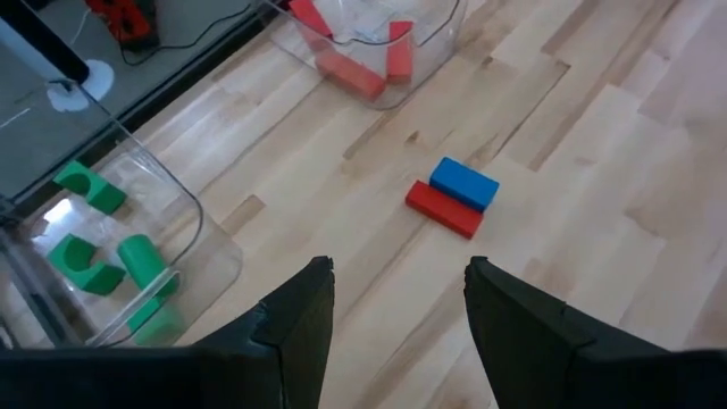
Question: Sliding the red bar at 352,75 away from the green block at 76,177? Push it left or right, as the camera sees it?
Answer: right

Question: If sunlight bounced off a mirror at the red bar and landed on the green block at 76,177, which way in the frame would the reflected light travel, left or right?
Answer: left

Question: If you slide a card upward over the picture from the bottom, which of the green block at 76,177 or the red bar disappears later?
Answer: the red bar

